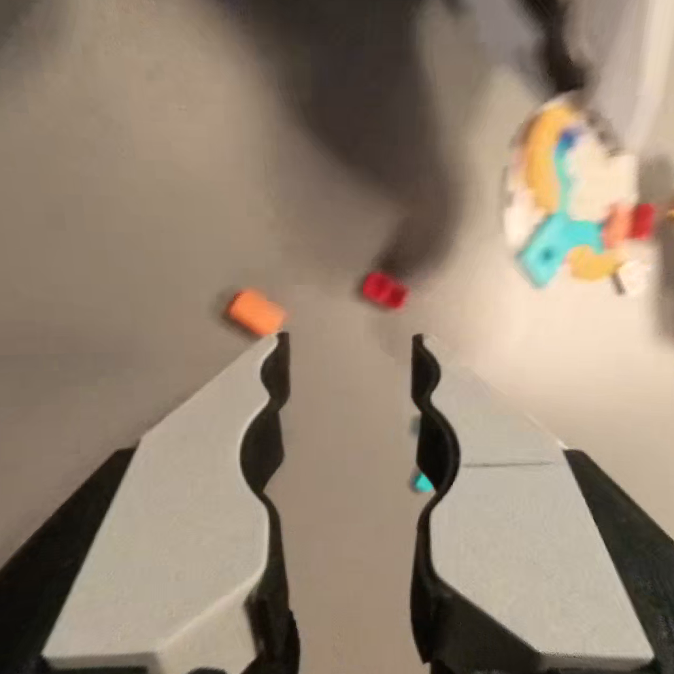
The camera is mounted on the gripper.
Need to know the nearer one: pixel [601, 319] or pixel [330, 288].
=> Pixel [330, 288].
What is the depth value of pixel [582, 383]? [millimeters]
=> Approx. 257 millimeters.
What depth would a depth sensor at the camera report for pixel [547, 490]? [millimeters]
=> Approx. 83 millimeters.
What's the range from the camera to pixel [370, 483]? [millimeters]
=> Approx. 210 millimeters.
Along the viewing direction, how far away is pixel [96, 646]? [millimeters]
=> Approx. 62 millimeters.
does pixel [83, 452] sit further than 77 millimeters away from the lens
(yes/no)
=> Yes.
Pixel [96, 646] is how far from pixel [582, 383]? [millimeters]
=> Approx. 244 millimeters.
